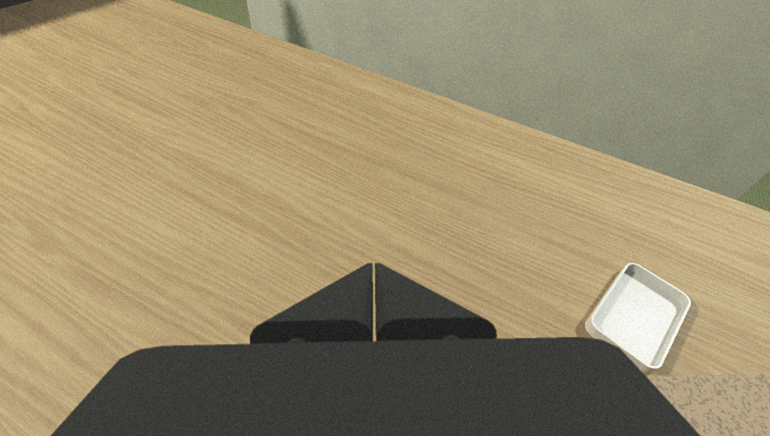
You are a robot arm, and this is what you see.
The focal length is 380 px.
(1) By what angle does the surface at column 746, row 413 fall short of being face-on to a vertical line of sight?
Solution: 0 deg
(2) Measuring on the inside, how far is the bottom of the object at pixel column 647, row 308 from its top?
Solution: 0.8 centimeters
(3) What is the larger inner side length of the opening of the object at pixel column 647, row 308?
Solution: 7.8 centimeters
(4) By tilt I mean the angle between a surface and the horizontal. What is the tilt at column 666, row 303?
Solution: 0 deg
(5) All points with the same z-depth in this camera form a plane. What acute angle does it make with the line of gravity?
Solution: 48 deg
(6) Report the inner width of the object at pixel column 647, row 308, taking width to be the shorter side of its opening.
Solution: 4.6 centimeters
